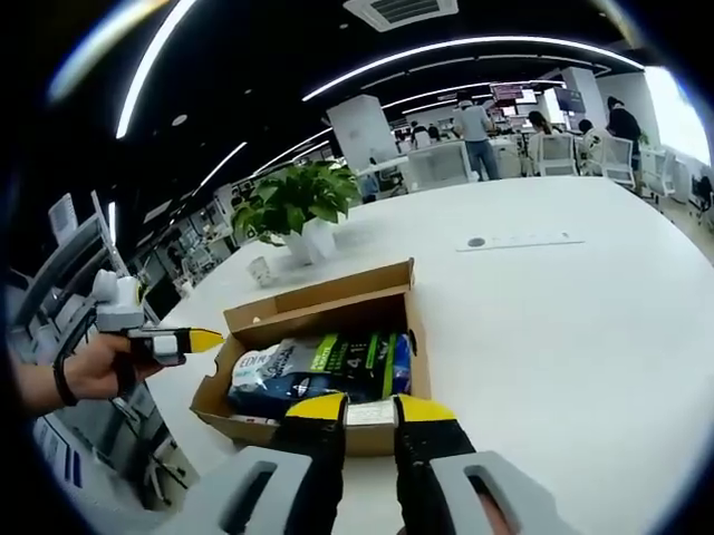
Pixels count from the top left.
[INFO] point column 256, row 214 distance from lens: 58 centimetres
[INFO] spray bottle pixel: not in this picture
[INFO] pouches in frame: yes
